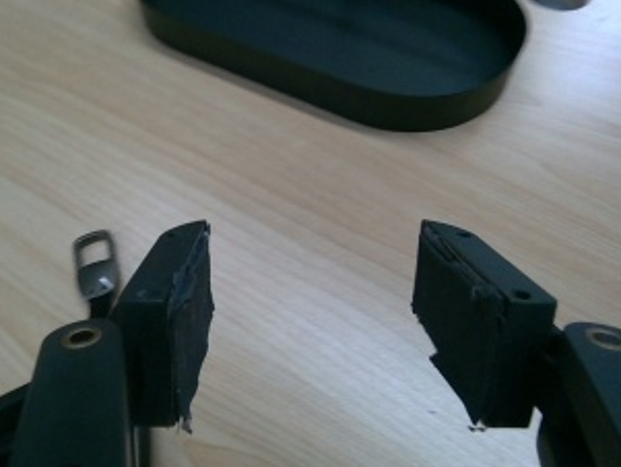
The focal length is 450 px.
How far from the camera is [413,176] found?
26.8cm

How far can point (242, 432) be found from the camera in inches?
7.60

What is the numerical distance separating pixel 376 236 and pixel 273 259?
0.057 m

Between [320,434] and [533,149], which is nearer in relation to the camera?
[320,434]

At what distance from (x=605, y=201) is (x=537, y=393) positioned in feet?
0.758

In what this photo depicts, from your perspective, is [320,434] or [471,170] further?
[471,170]

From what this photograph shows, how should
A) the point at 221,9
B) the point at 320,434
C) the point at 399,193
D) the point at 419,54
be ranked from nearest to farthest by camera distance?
the point at 320,434
the point at 399,193
the point at 419,54
the point at 221,9

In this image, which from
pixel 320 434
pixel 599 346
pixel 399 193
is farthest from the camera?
pixel 399 193

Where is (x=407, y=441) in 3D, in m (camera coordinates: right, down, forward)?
(0.041, 0.088, 0.194)

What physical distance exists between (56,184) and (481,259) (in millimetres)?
258

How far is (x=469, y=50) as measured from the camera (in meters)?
0.326

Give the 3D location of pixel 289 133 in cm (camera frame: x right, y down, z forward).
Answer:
(-1.4, -6.4, 28.5)

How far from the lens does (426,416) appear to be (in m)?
0.200

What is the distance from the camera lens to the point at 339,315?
223 millimetres

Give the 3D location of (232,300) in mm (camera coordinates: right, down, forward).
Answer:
(-40, 34, 225)

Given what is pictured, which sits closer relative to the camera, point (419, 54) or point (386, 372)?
point (386, 372)

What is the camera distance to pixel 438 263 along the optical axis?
0.091 metres

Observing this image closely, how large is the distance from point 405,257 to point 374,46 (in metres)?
0.173

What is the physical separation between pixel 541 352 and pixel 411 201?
0.191 metres

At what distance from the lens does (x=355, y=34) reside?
336 mm

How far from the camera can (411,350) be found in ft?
0.704

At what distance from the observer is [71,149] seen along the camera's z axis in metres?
0.275

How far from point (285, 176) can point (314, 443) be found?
0.476ft
